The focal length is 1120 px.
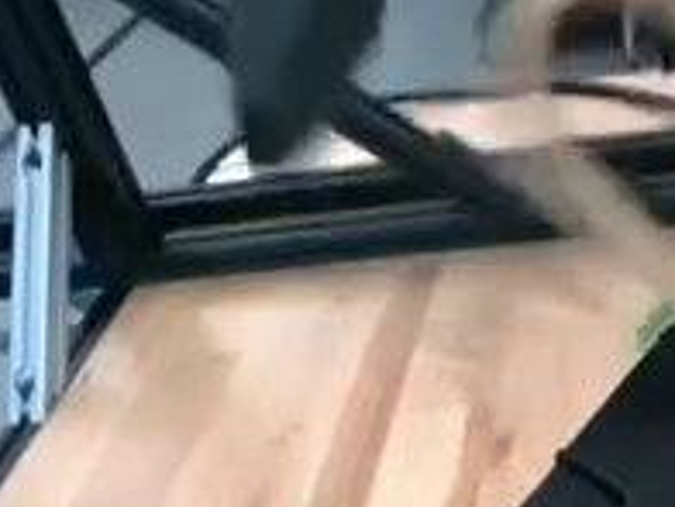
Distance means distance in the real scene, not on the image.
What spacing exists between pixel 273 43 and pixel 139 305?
56.7 cm

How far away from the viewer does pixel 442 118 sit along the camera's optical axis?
28.01 inches

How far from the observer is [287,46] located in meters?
0.109

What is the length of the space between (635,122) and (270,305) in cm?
23.4

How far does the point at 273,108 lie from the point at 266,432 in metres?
0.437

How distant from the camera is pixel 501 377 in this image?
51.2 cm

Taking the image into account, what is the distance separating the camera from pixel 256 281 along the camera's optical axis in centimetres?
64.8

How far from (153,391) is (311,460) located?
0.382ft

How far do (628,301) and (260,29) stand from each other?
44.4cm

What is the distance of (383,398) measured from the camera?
526 mm

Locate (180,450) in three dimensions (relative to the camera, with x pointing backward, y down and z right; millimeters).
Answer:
(-544, 88, -67)

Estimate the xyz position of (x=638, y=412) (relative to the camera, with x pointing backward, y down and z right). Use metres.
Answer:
(-0.082, 0.012, 0.022)

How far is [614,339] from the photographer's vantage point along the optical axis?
0.506 metres

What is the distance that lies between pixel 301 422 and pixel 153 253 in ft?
0.610

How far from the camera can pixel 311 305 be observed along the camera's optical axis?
0.610m

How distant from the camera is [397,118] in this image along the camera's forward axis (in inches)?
23.07

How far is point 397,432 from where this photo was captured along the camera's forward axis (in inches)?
19.89

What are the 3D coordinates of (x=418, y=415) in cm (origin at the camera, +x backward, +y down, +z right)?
(-50.9, 7.2, 3.8)
